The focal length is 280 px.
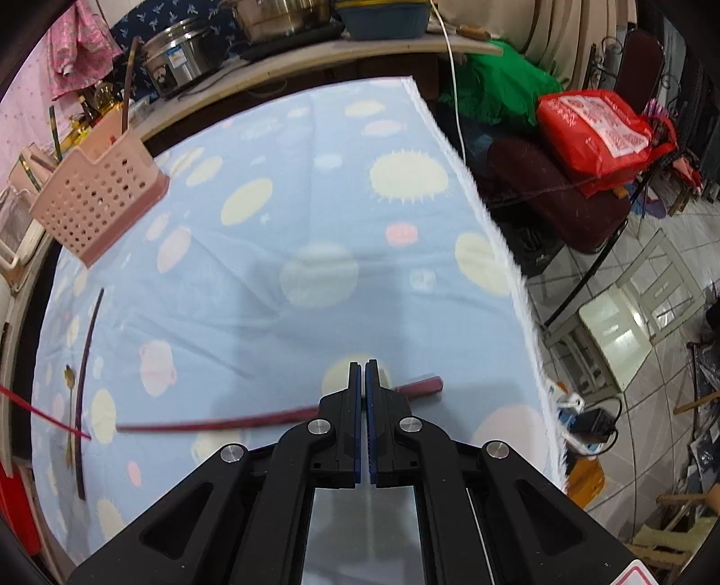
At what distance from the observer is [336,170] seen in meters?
0.21

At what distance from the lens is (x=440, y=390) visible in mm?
125

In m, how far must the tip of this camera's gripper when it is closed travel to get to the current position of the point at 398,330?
0.03

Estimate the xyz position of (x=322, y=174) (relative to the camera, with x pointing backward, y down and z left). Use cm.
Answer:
(-21.1, -10.5, 3.2)

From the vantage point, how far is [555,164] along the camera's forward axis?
1.782 feet

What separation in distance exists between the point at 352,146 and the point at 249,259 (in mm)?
140

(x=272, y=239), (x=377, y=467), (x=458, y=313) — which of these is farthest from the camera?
(x=272, y=239)

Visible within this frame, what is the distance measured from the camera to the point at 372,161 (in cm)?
21.0

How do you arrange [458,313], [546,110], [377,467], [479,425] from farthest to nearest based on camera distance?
[546,110] → [458,313] → [479,425] → [377,467]

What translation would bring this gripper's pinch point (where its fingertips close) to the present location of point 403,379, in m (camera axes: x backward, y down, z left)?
(-0.002, 0.001, -0.019)

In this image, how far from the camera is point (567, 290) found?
87.1cm

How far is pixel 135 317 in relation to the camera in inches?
7.22

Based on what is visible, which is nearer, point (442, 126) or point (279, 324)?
point (279, 324)

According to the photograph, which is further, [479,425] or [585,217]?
[585,217]

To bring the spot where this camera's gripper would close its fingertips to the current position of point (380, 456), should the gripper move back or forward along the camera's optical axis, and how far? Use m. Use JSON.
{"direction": "back", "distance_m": 0.059}

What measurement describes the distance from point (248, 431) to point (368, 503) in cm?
7.3

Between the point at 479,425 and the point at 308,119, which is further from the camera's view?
the point at 308,119

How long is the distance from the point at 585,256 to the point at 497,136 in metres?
0.72

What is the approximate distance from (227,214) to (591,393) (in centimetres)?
107.7

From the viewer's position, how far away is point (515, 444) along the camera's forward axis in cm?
10.7

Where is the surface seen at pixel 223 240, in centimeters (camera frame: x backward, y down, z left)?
(-19.7, -4.9, 10.9)

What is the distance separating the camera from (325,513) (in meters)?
0.11

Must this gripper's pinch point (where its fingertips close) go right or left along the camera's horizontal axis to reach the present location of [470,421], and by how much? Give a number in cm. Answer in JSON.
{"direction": "right", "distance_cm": 5.0}

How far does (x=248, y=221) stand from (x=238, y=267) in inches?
1.79

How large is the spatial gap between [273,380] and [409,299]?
86mm

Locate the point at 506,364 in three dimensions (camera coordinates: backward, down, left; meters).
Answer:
(-0.126, 0.031, -0.074)

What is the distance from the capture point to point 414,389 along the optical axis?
12.7cm
